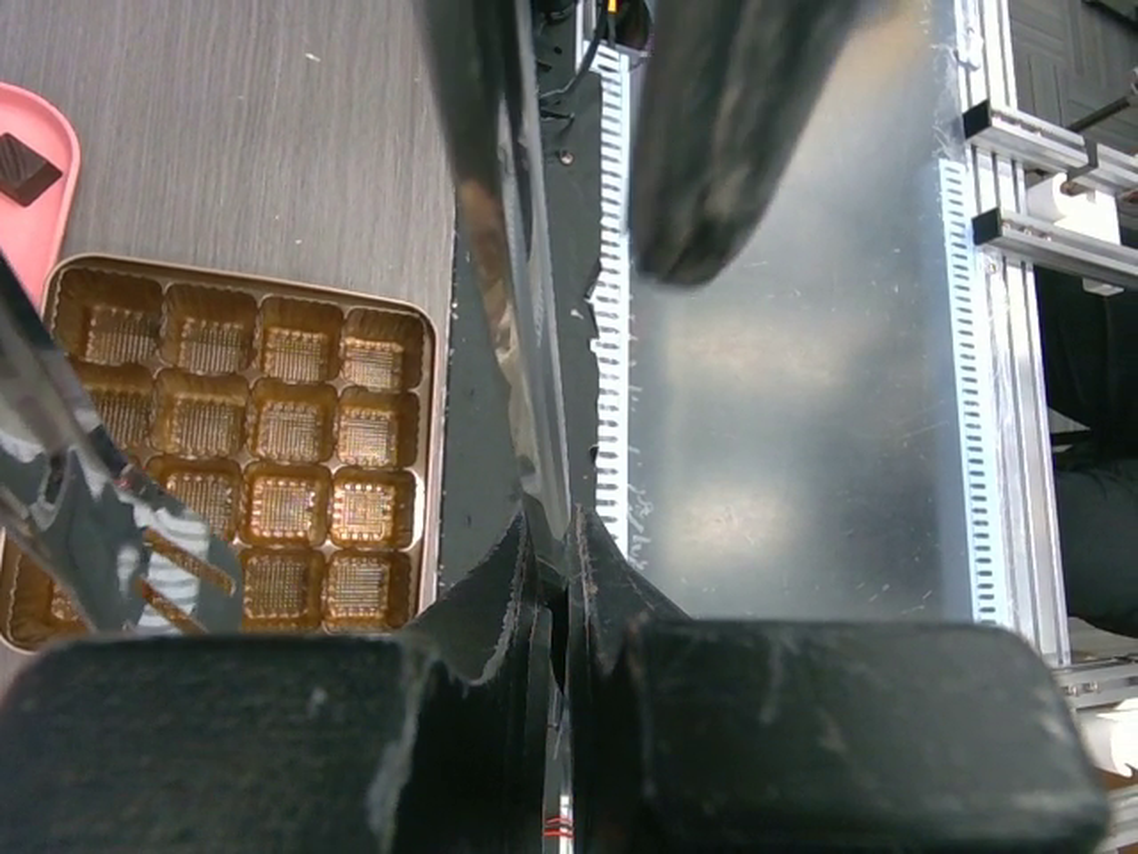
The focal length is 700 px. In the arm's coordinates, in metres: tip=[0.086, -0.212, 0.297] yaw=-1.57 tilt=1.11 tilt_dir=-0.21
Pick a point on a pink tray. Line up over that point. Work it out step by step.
Pink tray: pixel (29, 230)
Where the gripper would land: (379, 547)
Offset right in the picture ≈ -0.185 m
Offset up in the picture ≈ 0.161 m
Picture right, in the arm's axes = (cos(yaw), sin(yaw)) = (cos(-1.57), sin(-1.57)) = (0.001, -1.000)
Picture up, in the arm's axes = (-sin(yaw), cos(yaw)) = (1.000, 0.001)
Move = offset right × picture right + offset up × picture up = -0.185 × (0.001, -1.000) + 0.161 × (1.000, 0.001) = (0.161, 0.185) m
Goal = tip + move = (0.086, -0.212) + (0.161, 0.185) = (0.247, -0.027) m
Length of the move = √(0.161² + 0.185²) = 0.245 m
Lined up before moving (within 0.02 m)? 0.245 ≥ 0.02, so no
